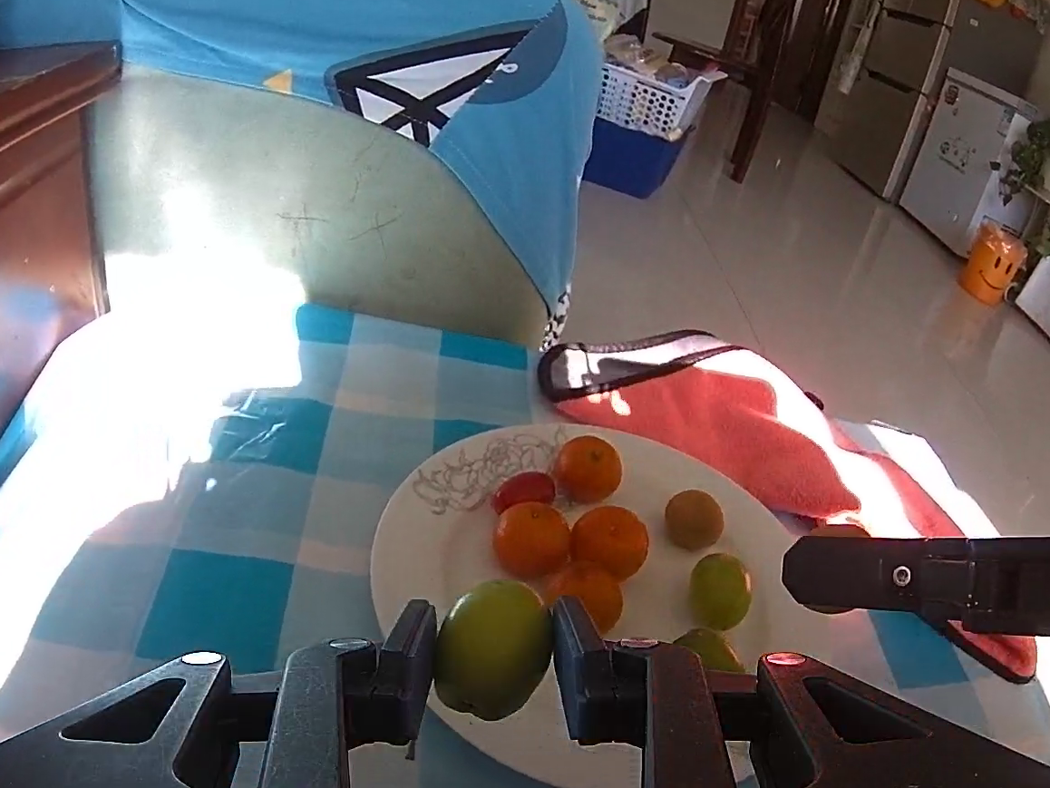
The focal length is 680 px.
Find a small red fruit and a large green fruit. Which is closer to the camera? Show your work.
Small red fruit: at (525, 491), depth ≈ 30.5 cm
Large green fruit: at (494, 664), depth ≈ 12.7 cm
Comparison: 12.7 < 30.5
Closer to the camera: large green fruit
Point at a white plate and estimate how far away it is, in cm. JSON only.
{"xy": [399, 541], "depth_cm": 27.8}
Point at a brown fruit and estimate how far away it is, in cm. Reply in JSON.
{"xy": [694, 519], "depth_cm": 30.6}
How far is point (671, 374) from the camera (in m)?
0.401
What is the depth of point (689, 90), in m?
1.456
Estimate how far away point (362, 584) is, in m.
0.274
